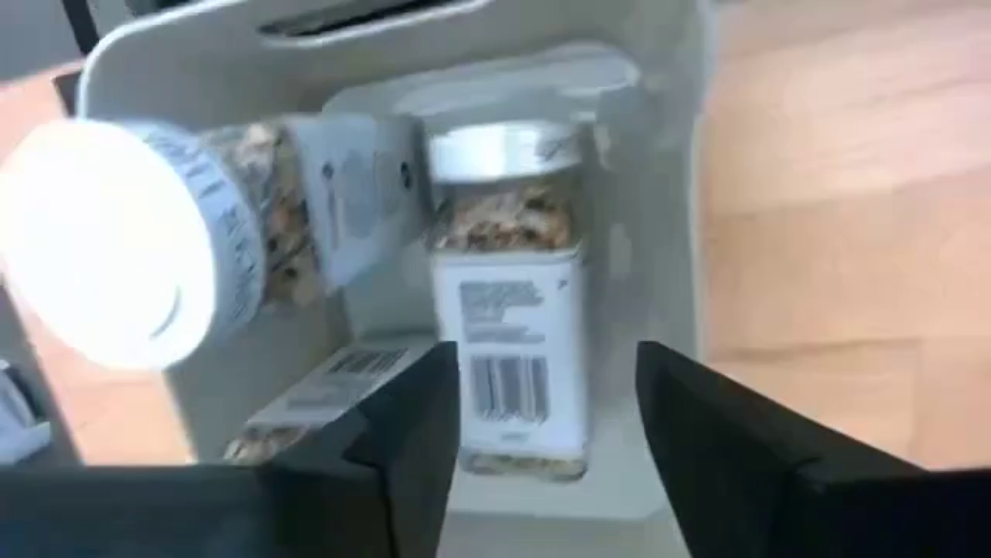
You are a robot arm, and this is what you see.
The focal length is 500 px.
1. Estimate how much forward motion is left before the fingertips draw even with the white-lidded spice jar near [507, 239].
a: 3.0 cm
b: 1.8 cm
a
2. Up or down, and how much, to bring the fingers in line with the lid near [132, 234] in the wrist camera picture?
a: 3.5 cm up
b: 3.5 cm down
a
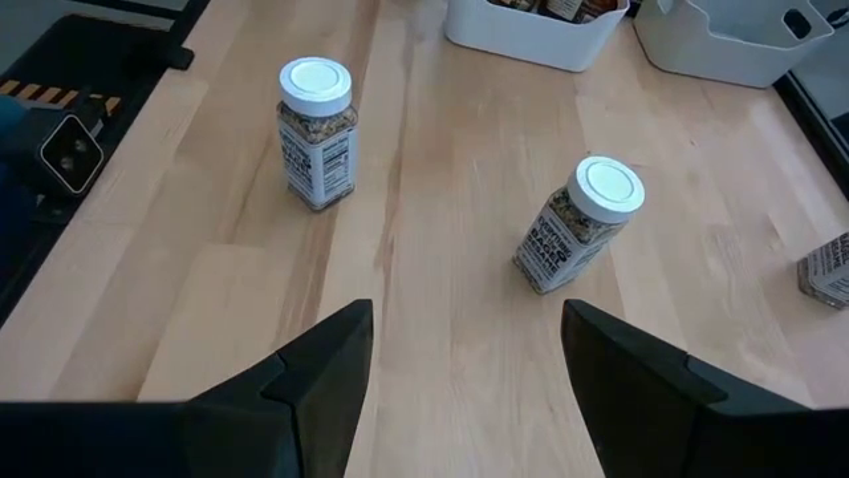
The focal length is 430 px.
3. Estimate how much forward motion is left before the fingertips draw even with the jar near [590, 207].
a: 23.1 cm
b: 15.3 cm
b
